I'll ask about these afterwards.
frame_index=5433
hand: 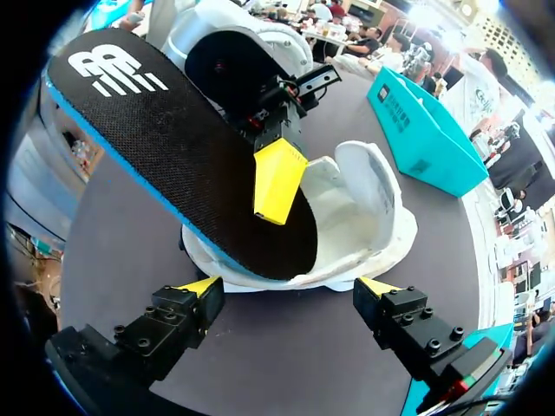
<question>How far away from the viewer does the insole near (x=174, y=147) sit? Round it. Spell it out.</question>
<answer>Six centimetres</answer>
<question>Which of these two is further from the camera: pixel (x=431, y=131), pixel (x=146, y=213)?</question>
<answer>Pixel (x=431, y=131)</answer>
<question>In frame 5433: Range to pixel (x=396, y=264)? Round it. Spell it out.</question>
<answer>Twenty-four centimetres</answer>
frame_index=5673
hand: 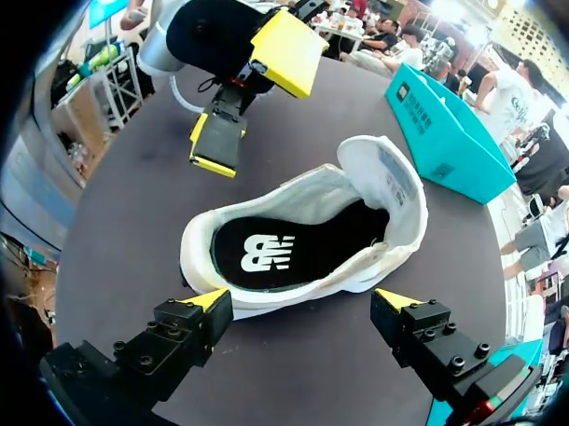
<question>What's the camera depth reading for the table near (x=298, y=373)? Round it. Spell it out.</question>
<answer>Sixteen centimetres</answer>
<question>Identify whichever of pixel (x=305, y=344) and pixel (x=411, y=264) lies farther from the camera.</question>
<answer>Pixel (x=411, y=264)</answer>
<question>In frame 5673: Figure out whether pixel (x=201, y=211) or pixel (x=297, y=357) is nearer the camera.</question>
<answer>Pixel (x=297, y=357)</answer>
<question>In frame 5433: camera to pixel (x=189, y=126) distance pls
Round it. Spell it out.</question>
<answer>Seven centimetres</answer>
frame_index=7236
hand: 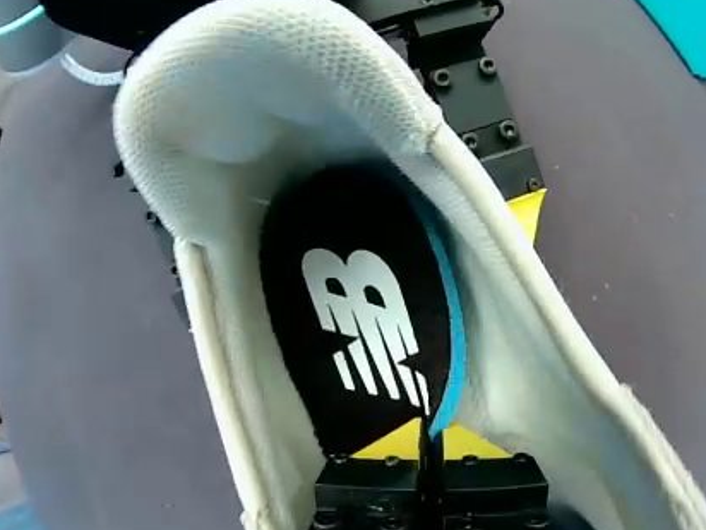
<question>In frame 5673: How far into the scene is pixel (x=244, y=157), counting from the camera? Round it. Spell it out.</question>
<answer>Twenty-eight centimetres</answer>
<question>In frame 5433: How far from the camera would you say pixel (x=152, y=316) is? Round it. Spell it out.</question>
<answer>Five centimetres</answer>
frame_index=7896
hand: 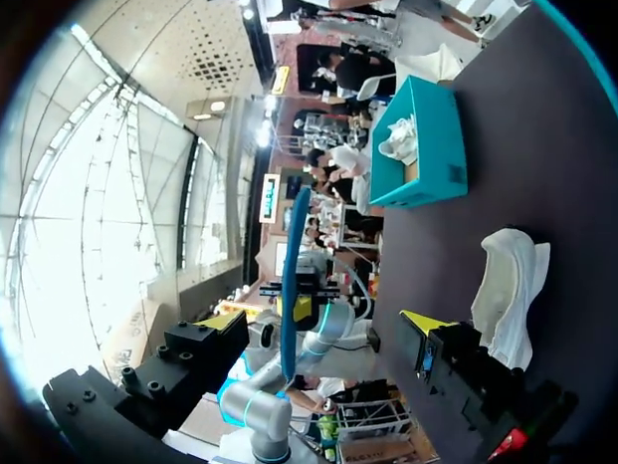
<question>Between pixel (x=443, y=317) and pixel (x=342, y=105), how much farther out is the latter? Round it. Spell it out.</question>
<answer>Three hundred seventy-four centimetres</answer>
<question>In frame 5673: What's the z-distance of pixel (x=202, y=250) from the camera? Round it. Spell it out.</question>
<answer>Eleven centimetres</answer>
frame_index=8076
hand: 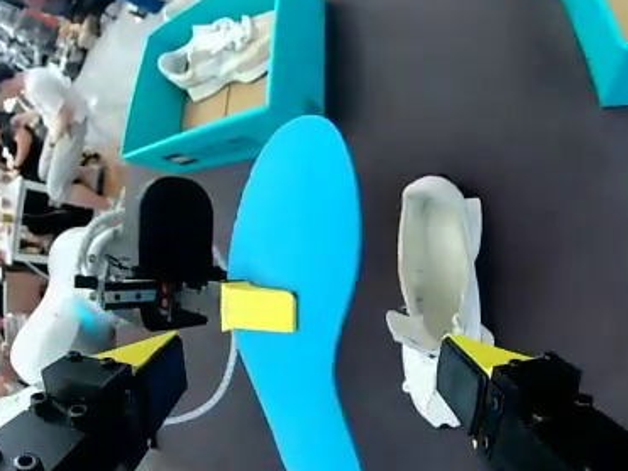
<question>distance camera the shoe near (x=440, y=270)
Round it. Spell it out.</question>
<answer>Forty centimetres</answer>
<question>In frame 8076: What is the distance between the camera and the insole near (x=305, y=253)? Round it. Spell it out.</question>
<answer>Nineteen centimetres</answer>
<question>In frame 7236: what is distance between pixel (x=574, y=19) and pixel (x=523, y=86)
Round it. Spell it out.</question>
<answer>Eight centimetres</answer>
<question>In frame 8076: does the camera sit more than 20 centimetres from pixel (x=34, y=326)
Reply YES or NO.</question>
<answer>YES</answer>
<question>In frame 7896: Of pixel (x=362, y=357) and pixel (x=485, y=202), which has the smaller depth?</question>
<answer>Pixel (x=485, y=202)</answer>
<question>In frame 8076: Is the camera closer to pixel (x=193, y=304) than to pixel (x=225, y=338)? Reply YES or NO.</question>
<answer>YES</answer>
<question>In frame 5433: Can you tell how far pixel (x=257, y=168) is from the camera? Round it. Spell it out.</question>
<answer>Nine centimetres</answer>
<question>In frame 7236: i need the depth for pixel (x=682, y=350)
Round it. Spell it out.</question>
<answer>Twelve centimetres</answer>
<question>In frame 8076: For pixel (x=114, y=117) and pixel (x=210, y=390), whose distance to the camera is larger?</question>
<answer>Pixel (x=114, y=117)</answer>
